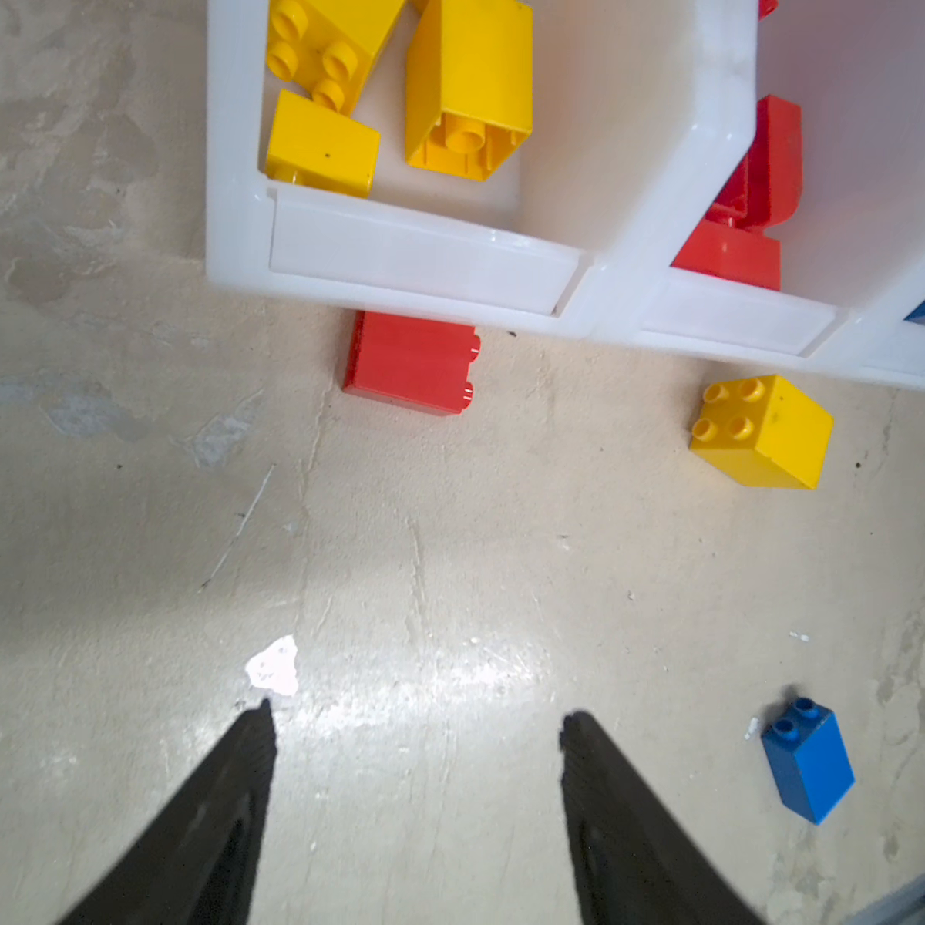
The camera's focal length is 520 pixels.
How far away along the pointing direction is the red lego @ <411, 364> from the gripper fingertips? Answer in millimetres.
The red lego @ <411, 364> is 97 mm ahead.

